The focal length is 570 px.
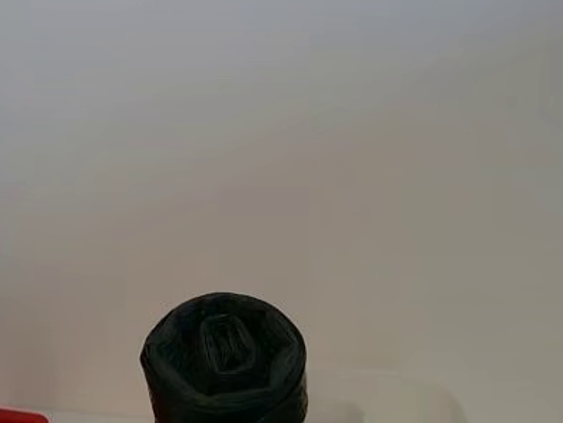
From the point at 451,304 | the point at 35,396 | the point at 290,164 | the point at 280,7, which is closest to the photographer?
the point at 280,7

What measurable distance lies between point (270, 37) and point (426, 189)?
15.8cm

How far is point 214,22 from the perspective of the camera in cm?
39.6

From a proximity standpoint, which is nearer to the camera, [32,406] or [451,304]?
[451,304]

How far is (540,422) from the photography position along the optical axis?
1.632 ft

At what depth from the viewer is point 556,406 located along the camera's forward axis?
492 millimetres

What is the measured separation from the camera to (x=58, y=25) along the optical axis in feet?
1.301

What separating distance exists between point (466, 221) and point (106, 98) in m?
0.283

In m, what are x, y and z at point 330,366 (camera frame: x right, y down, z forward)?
(0.041, 0.133, 0.482)

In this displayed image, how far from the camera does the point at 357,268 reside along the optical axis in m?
0.454

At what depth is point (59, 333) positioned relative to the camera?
0.478 metres

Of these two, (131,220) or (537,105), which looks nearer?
(537,105)

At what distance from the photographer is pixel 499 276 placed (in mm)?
454

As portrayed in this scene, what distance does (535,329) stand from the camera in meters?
0.468

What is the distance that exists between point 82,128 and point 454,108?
27.0cm

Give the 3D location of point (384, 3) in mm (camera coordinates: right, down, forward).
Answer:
(67, -137, 393)

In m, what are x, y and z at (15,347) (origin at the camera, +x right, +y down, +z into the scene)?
(-0.243, 0.124, 0.483)

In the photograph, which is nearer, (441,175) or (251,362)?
(251,362)

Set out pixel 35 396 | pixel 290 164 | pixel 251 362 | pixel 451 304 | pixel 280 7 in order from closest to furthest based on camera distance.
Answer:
pixel 251 362 → pixel 280 7 → pixel 290 164 → pixel 451 304 → pixel 35 396

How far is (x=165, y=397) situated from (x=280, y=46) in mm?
320

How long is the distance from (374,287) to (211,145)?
171mm

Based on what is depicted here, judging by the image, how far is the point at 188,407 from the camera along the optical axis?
11.7 centimetres

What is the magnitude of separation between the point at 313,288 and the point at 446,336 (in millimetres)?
116
